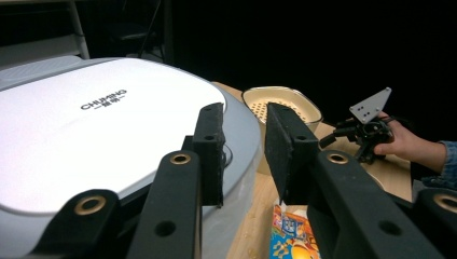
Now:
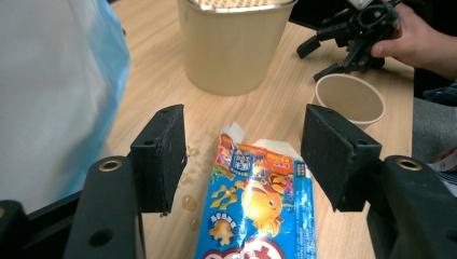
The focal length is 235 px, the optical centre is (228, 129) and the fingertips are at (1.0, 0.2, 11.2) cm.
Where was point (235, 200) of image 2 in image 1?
[287, 252]
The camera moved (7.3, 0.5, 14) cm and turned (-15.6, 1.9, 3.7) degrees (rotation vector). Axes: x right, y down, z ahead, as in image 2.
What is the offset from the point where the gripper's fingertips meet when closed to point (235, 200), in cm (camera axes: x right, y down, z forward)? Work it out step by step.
In image 1: (287, 252)
Lens distortion: small
Corrected for the turn = (287, 252) rotated by (15.6, -1.9, -3.7) degrees = (279, 175)
Disparity in x = 279 − 235 = 44 px
Pixels from centre = 279 − 228 = 51 px
Depth = (focal length × move right − pixels from centre × move ahead) ÷ disparity = (235 × 7.3 − 51 × 14) ÷ 44 = (1715.5 − 714) ÷ 44 = 1001.5 ÷ 44 = 22.8 cm
Right of the camera = (x − centre x) × depth ÷ focal length = (235 − 228) × 22.8 ÷ 235 = 0.7 cm
Down from the camera = (y − centre y) × depth ÷ focal length = (200 − 129) × 22.8 ÷ 235 = 6.9 cm
Offset = (right, down, depth) − fingertips = (0.7, 6.9, 22.8) − (1.0, 0.2, 11.2) = (-0.3, 6.7, 11.6) cm
Between the fingers? no
